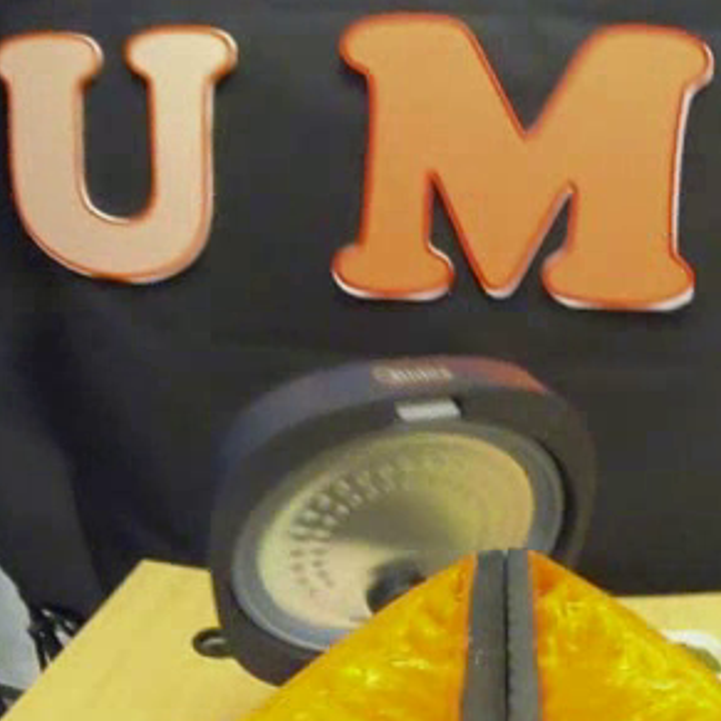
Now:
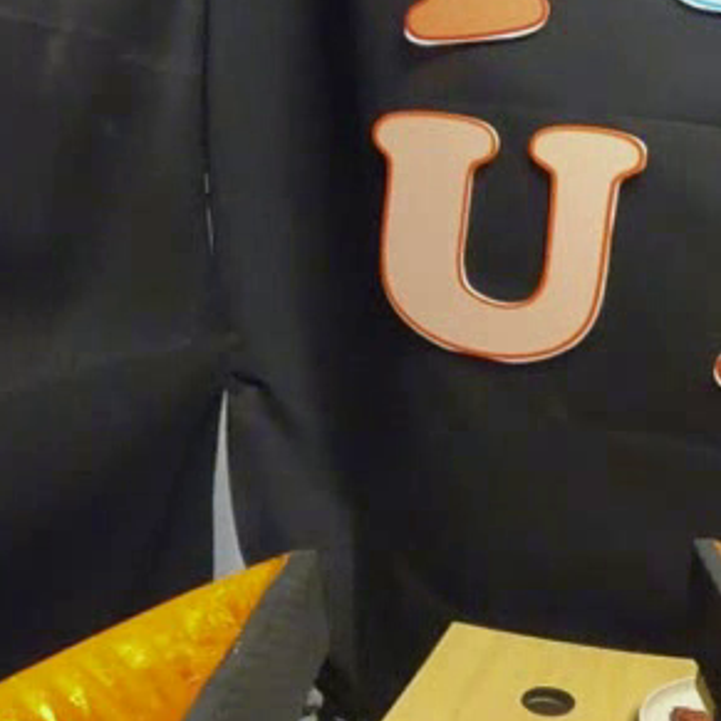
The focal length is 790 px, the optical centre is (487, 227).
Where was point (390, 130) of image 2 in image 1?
[7, 57]
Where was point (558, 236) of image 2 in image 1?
[162, 144]
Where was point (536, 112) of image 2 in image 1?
[135, 20]
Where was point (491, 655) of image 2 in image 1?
[173, 592]
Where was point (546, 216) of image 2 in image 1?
[149, 125]
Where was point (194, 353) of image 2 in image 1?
out of view
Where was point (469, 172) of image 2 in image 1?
[77, 89]
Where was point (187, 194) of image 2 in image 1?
out of view
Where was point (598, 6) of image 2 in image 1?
out of view
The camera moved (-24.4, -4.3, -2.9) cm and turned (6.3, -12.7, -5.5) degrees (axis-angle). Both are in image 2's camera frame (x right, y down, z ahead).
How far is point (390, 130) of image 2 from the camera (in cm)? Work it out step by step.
Same point in image 1: (7, 57)
Lens distortion: too large to triangulate
Depth ~ 97.5 cm
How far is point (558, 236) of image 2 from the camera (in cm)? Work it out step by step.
Same point in image 1: (162, 144)
Lens distortion: too large to triangulate
Depth ~ 90.9 cm
